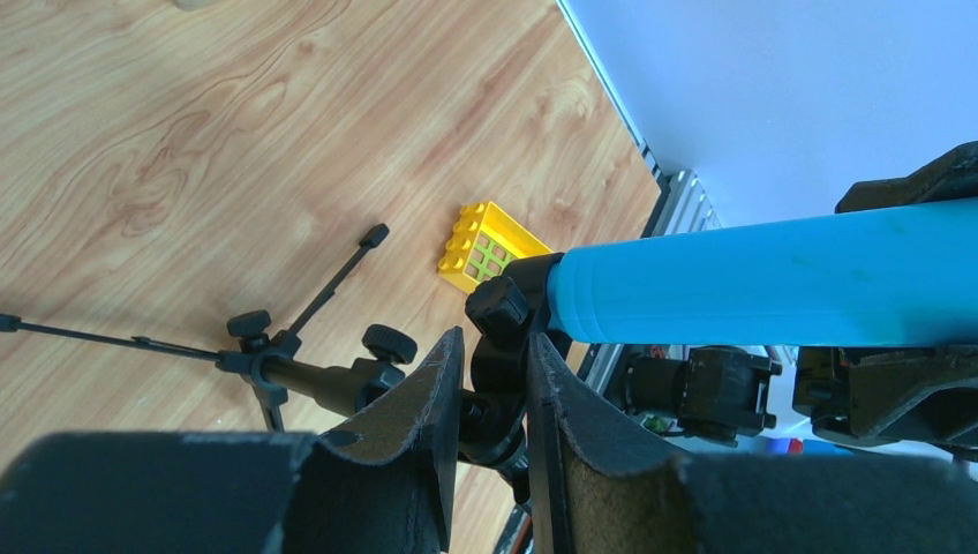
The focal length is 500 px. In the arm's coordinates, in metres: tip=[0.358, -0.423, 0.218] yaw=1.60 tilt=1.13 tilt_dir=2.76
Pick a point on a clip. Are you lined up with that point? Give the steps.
Clip: pixel (505, 346)
Spot straight below the gripper: (493, 340)
Gap right in the image ≈ 0.001 m
Gap up in the image ≈ -0.002 m
Image right, in the arm's axes = (cos(yaw), sin(yaw)) = (cos(1.60), sin(1.60)) = (-0.029, 1.000)
Image up, in the arm's axes = (-sin(yaw), cos(yaw)) = (-1.000, -0.029)
Move = gap right × image right + gap up × image up = 0.001 × (-0.029, 1.000) + (-0.002) × (-1.000, -0.029) = (0.002, 0.001) m
Goal = tip + move = (0.358, -0.423) + (0.002, 0.001) = (0.360, -0.422) m
Distance to move = √(0.002² + 0.001²) = 0.002 m
Lined up (within 0.02 m)? 0.002 < 0.02, so yes
